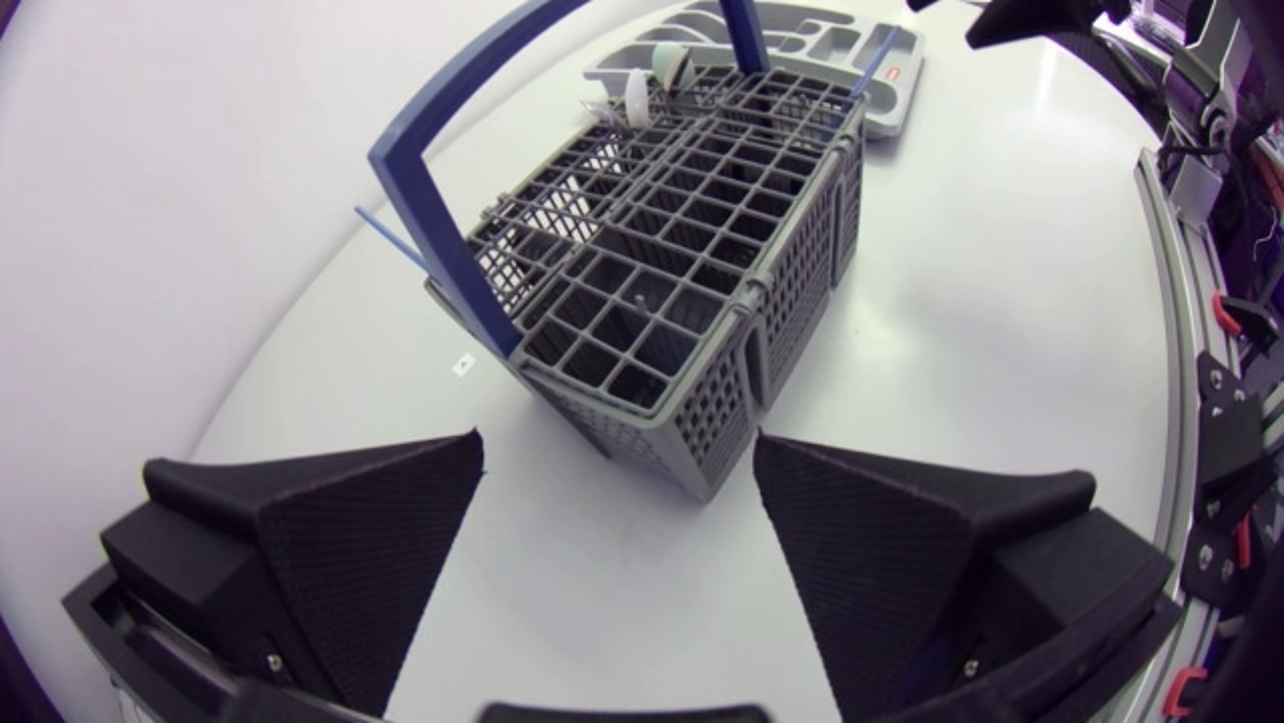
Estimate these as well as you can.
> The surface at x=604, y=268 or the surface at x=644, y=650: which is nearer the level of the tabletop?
the surface at x=644, y=650
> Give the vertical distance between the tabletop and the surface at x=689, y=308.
approx. 115 mm
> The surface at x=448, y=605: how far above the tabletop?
approx. 0 mm
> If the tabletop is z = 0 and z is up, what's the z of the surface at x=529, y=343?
approx. 121 mm
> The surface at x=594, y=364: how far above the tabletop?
approx. 113 mm
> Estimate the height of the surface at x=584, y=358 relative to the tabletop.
approx. 116 mm
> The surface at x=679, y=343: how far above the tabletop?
approx. 116 mm
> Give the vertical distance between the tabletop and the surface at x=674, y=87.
approx. 127 mm
